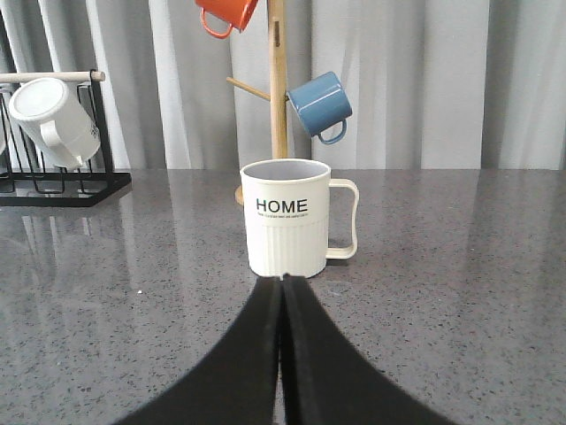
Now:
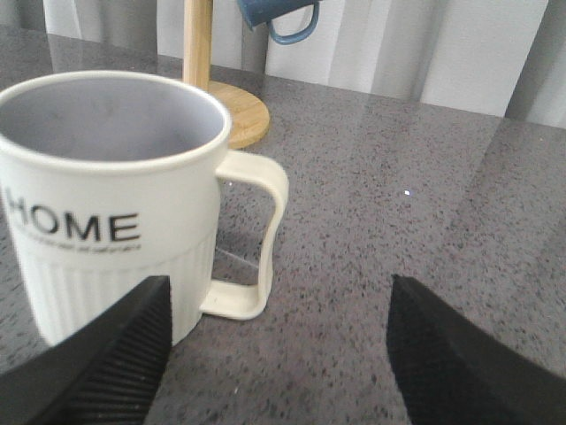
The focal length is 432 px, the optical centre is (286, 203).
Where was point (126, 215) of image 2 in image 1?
[303, 200]
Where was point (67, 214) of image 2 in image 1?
[283, 202]
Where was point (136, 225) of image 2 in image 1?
[306, 204]
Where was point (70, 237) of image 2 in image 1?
[283, 212]
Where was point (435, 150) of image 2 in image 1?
[434, 191]
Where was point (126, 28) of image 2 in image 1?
[219, 157]
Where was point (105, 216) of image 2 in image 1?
[296, 201]
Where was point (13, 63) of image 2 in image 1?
[161, 186]
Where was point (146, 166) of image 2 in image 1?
[309, 179]
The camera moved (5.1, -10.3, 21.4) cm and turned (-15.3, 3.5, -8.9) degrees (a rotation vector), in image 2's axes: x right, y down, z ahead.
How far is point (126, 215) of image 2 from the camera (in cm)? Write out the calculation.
Match in image 1: (303, 200)
Lens distortion: small
Corrected for the turn = (303, 200) rotated by (15.3, -3.5, 8.9) degrees = (286, 83)
Shift in x = 286 - 126 = 160 px
Pixels from centre = 286 - 286 = 0 px
Depth = (focal length * move right - pixels from centre * move ahead) / shift = (432 * 5.1 - 0 * 21.4) / 160 = (2203.2 - 0) / 160 = 2203.2 / 160 = 13.8 cm
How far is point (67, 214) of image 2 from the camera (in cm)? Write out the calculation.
Match in image 1: (283, 202)
Lens distortion: small
Corrected for the turn = (283, 202) rotated by (15.3, -3.5, 8.9) degrees = (265, 81)
Shift in x = 265 - 67 = 198 px
Pixels from centre = 265 - 286 = -21 px
Depth = (focal length * move right - pixels from centre * move ahead) / shift = (432 * 5.1 - (-21) * 21.4) / 198 = (2203.2 - (-449.4)) / 198 = 2652.6 / 198 = 13.4 cm
